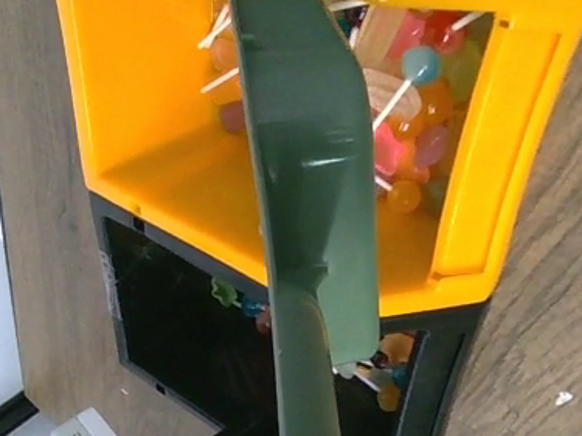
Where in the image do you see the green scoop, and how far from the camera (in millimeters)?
[308, 205], 117 millimeters

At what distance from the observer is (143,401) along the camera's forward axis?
55.3 cm

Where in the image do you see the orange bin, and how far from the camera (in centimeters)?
(174, 190), 26.7 centimeters

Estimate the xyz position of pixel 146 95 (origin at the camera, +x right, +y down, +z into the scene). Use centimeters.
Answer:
(-6.2, -5.3, 26.9)

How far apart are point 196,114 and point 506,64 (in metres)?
0.163

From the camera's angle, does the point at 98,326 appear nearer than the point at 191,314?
No

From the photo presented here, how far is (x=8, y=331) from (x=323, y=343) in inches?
27.62

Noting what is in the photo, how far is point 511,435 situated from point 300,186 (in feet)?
0.805

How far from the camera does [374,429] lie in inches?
11.77

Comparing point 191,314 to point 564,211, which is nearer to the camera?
point 564,211

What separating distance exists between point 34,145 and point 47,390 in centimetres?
36.8

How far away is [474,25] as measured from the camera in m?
0.211

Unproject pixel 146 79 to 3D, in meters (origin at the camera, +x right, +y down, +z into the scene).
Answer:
(-0.061, -0.058, 0.265)

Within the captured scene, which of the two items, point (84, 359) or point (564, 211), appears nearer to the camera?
point (564, 211)

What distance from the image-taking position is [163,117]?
11.08 inches

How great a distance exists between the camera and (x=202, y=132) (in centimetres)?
29.9

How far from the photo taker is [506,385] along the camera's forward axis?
0.943 ft

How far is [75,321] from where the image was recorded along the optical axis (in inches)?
22.24

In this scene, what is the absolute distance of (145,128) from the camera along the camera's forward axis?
0.277 metres
